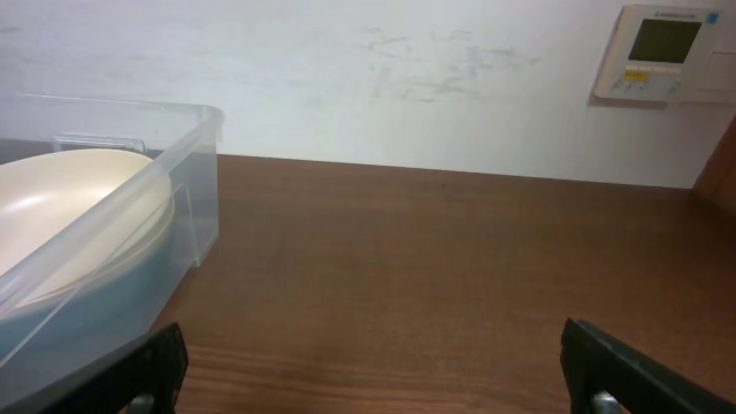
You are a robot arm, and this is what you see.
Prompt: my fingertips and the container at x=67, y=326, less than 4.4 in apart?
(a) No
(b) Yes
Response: (a) No

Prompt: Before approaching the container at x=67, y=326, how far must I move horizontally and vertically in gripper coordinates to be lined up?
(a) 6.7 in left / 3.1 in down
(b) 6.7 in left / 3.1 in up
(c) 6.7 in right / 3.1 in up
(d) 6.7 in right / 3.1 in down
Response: (a) 6.7 in left / 3.1 in down

